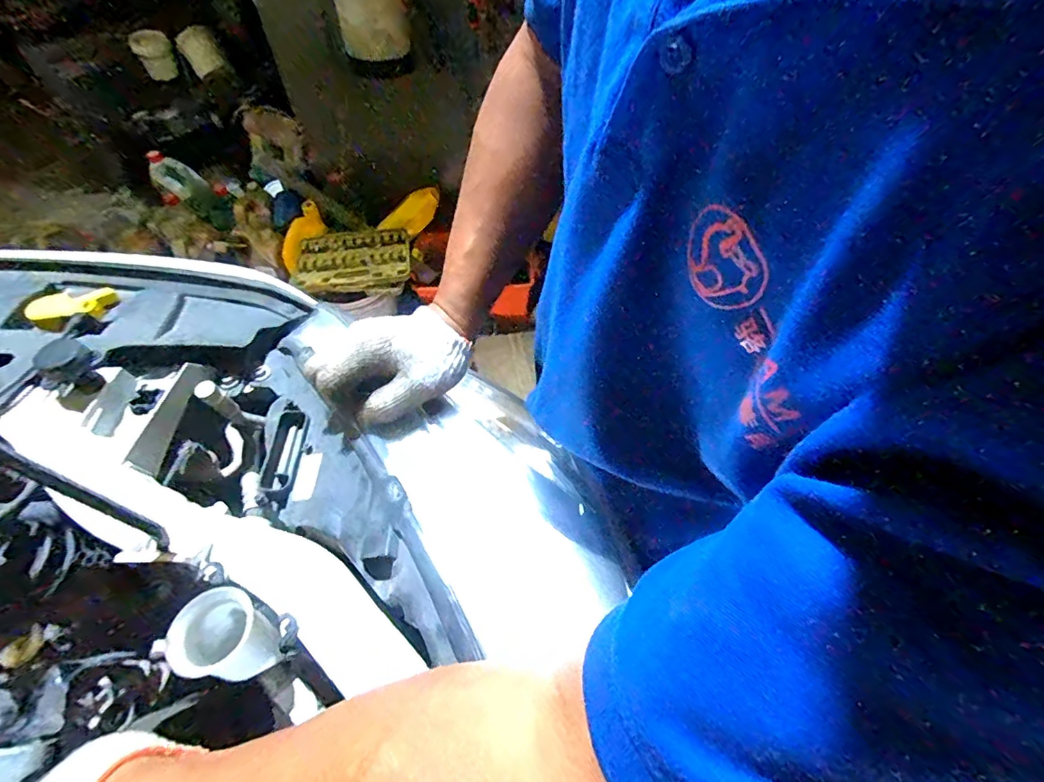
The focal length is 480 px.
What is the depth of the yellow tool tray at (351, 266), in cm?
143.6
